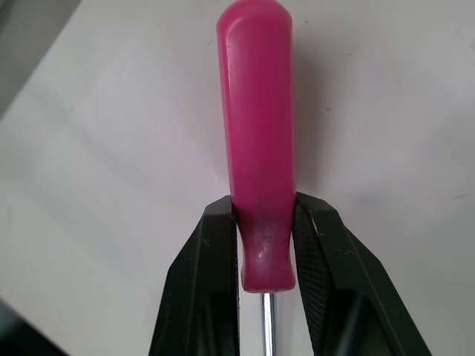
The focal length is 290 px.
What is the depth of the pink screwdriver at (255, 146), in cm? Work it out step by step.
Actual size: about 1.9 cm
Edges: (226, 147), (293, 145)
Size in the image = sqrt((293 - 226)^2 + (147 - 145)^2) = 67 px
Depth = focal length * actual size / size in the image = 290 * 1.9 / 67 = 8.2 cm
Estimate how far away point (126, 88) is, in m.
0.11
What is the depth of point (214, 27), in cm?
9.7
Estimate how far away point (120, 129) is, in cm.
11.0
